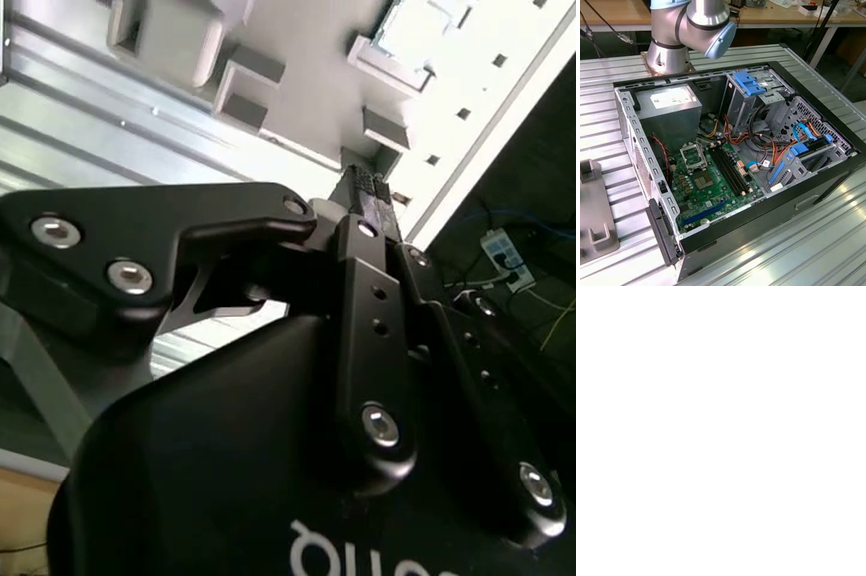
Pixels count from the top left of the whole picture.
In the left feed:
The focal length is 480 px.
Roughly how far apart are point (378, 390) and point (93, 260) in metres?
0.049

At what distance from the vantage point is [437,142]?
0.345 meters

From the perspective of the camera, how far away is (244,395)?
7.3cm

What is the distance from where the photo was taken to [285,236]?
4.55 inches

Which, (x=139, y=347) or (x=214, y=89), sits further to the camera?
(x=214, y=89)

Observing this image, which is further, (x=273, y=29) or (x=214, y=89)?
(x=214, y=89)

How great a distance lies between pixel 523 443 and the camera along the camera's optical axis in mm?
80

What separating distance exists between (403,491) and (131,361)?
4.8 centimetres

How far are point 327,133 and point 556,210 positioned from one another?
3.794 ft

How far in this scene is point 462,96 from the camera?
1.059ft

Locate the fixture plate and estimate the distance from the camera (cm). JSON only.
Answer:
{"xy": [304, 84], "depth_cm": 32.4}

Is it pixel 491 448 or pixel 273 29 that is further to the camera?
pixel 273 29

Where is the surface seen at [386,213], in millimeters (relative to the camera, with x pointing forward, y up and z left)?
(155, 25, -33)

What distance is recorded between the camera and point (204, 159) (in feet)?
1.232

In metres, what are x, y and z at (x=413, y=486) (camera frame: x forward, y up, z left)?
(0.072, -0.031, -0.019)

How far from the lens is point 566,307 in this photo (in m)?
1.426

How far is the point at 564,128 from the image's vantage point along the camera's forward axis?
3.666ft

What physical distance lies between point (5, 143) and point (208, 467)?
40.9cm
